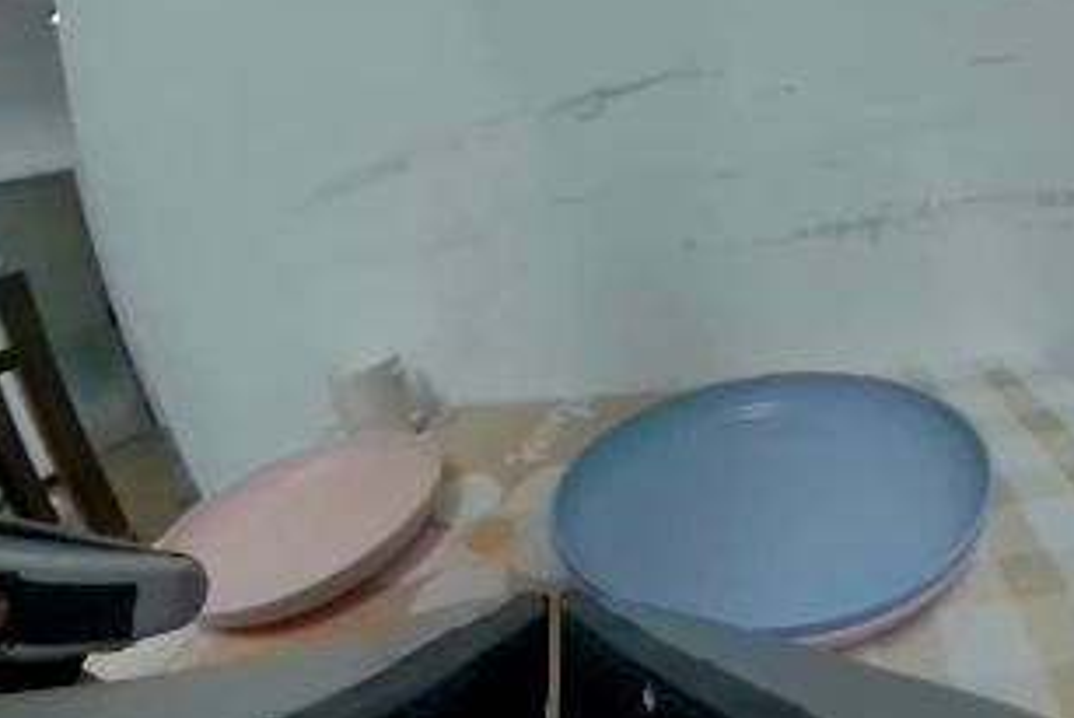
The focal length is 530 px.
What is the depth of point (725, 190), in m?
0.434
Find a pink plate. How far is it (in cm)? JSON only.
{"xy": [323, 516], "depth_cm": 43.1}
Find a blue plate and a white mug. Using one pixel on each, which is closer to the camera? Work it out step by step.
Blue plate: at (795, 506), depth ~ 29.8 cm
White mug: at (376, 401), depth ~ 52.3 cm
Depths: 29.8 < 52.3
Closer to the camera: blue plate
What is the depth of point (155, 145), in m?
0.699
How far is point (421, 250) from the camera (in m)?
0.570
